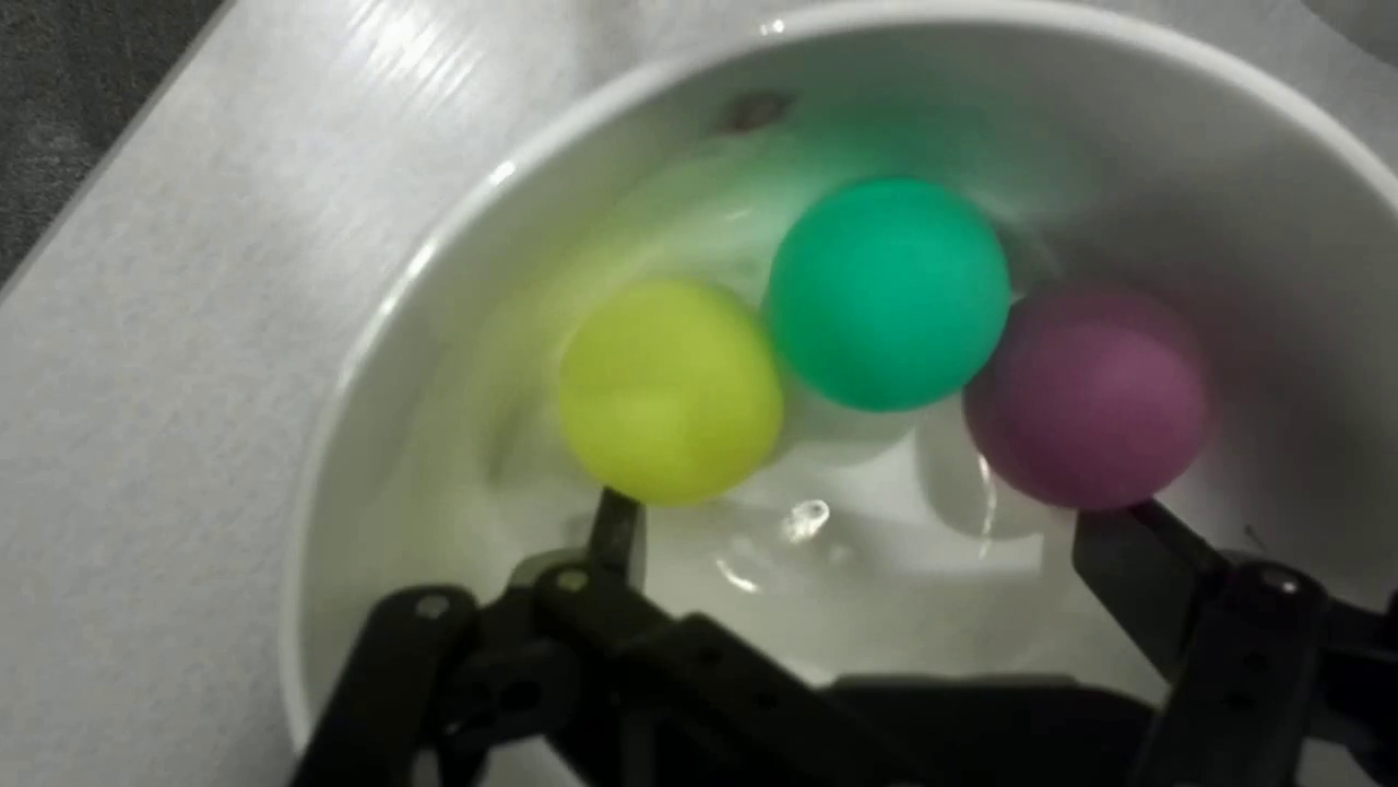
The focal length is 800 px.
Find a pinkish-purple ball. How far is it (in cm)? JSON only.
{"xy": [1086, 397], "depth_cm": 13.2}
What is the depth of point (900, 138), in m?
0.13
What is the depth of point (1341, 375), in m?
0.12
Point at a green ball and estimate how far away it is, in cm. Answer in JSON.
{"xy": [890, 295], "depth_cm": 12.5}
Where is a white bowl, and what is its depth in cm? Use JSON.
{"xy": [362, 371], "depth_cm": 10.6}
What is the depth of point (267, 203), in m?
0.17
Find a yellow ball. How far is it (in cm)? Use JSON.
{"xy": [670, 389], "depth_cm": 13.7}
